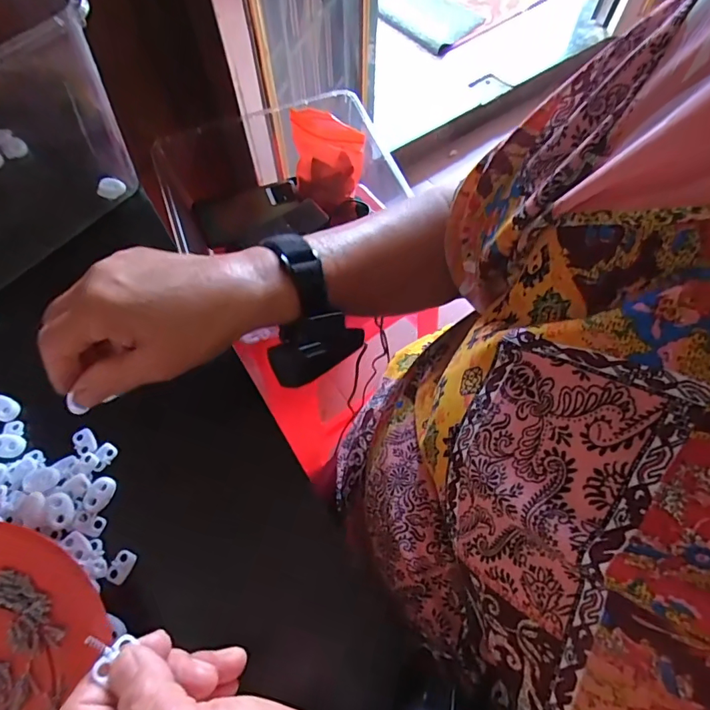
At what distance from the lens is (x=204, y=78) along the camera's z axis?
59.8cm

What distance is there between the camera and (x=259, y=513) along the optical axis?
39.1 cm

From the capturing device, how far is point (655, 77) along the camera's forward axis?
0.170 m

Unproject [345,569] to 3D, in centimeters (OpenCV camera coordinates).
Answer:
(-0.8, 17.7, 38.4)

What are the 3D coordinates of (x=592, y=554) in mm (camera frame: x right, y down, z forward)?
(88, 74, 171)

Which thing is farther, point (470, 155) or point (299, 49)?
point (470, 155)

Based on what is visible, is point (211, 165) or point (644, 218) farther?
point (211, 165)

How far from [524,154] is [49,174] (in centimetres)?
41.2

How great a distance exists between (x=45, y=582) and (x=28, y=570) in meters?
0.013

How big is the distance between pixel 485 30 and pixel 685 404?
2.095 metres

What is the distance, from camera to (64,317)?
25.4 centimetres

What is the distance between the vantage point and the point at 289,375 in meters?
0.305

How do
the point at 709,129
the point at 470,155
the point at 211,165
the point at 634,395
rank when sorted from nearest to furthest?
the point at 709,129, the point at 634,395, the point at 211,165, the point at 470,155

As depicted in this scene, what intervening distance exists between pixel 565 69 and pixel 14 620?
6.298 ft

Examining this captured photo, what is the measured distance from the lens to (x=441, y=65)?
1878 mm

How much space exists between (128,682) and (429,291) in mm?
304

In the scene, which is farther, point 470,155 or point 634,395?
point 470,155

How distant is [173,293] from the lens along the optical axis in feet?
0.851

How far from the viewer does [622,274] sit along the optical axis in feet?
0.585

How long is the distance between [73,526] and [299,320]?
193 mm

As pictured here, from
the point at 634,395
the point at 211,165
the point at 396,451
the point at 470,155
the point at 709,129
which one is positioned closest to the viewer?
the point at 709,129

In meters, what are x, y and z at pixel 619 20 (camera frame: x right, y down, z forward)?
(0.906, -1.146, 1.593)

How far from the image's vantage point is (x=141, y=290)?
25.5 centimetres
